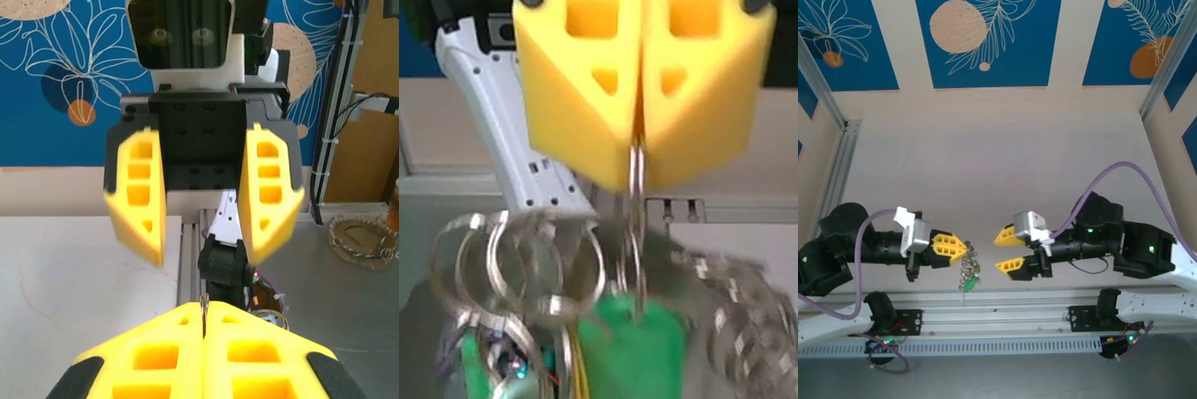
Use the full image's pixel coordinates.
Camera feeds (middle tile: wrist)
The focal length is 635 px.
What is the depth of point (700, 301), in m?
0.122
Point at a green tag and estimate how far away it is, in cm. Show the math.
Position in the image: (634, 359)
Edges: (586, 367), (684, 367)
Size in the image = 684 - 586 = 98 px
Real size ≈ 2.0 cm
Distance from the camera = focal length × real size / size in the image = 635 × 2.0 / 98 = 13.0 cm
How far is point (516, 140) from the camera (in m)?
0.468
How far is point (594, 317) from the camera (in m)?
0.118
